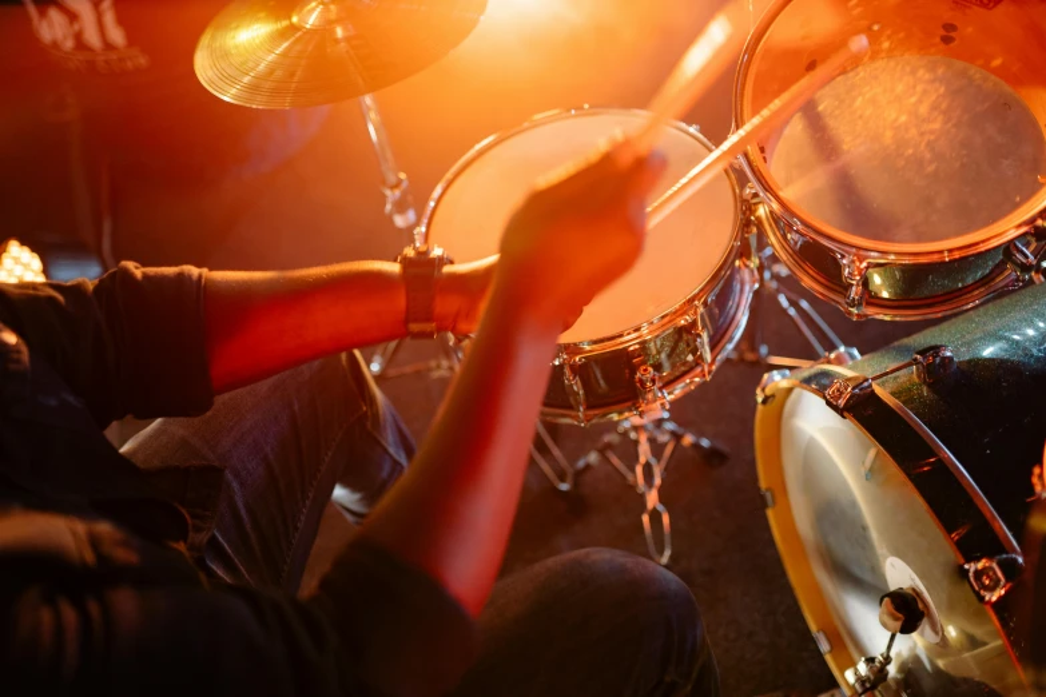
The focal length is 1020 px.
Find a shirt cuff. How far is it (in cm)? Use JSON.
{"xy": [158, 338], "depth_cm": 94.6}
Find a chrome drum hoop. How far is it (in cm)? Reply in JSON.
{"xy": [651, 341], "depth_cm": 108.0}
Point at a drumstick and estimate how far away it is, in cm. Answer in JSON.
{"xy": [754, 130], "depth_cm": 89.3}
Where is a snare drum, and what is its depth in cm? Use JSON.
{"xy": [643, 302], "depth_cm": 111.3}
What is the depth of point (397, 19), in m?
1.216
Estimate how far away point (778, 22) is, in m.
1.058
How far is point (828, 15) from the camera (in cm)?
107.6
